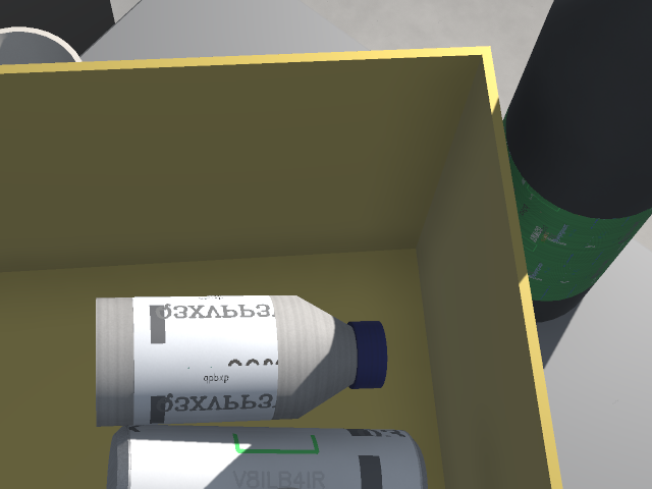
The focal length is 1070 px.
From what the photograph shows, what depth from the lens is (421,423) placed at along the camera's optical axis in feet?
1.999

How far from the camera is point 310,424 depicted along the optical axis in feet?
1.987

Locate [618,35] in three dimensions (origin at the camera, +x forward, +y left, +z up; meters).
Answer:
(0.406, -0.112, 0.080)

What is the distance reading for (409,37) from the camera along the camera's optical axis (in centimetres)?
153.9

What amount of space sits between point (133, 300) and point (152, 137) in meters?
0.086

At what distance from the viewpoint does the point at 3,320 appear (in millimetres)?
620

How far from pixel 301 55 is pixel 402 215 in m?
0.177

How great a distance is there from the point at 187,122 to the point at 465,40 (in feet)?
3.664

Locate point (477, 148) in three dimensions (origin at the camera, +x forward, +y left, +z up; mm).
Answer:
(469, -67, 42)

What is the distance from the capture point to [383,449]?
1.531 ft

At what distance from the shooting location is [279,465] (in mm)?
448

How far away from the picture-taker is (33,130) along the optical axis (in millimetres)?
480

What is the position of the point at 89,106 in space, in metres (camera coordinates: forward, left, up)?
(0.464, 0.102, 0.060)

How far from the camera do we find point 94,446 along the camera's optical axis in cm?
59.5

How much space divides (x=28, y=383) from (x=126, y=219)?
11.5 cm

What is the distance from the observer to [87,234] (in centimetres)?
59.1

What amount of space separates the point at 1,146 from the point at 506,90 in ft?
3.657

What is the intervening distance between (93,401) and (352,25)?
3.393 feet
